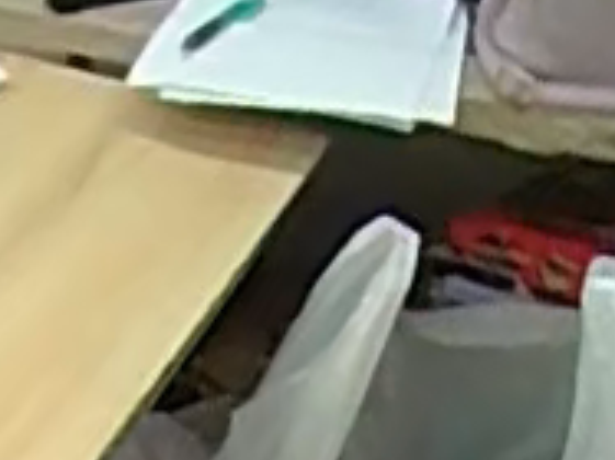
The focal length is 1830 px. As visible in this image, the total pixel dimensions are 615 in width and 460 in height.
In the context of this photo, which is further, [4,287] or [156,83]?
[156,83]

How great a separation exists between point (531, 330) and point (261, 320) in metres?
0.263

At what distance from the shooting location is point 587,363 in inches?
51.80

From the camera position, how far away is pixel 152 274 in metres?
1.142

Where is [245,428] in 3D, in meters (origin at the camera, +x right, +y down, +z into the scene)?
(-0.046, 0.146, 1.354)

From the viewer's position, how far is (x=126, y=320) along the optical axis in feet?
3.620

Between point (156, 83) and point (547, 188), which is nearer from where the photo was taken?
point (156, 83)

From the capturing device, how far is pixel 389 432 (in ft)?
4.999

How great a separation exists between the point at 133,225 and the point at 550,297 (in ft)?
1.414

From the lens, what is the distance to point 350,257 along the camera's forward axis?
126.6 centimetres

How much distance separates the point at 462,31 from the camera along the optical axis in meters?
1.401

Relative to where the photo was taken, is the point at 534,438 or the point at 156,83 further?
the point at 534,438

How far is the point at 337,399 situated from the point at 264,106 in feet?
0.850

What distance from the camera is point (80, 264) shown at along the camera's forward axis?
1.162 meters

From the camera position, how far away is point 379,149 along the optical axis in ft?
4.816

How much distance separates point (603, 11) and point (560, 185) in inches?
10.39

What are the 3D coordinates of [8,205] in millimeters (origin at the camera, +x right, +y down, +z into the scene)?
(-203, -17, 1237)

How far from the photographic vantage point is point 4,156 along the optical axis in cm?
129.5

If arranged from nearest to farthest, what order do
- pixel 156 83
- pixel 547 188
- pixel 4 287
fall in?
pixel 4 287, pixel 156 83, pixel 547 188

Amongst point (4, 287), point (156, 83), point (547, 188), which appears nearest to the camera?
point (4, 287)

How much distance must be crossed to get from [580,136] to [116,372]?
1.484 ft

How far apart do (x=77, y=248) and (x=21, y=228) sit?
0.053m

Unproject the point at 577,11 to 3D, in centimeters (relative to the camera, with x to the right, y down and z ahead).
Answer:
(19.1, -15.5, 130.1)
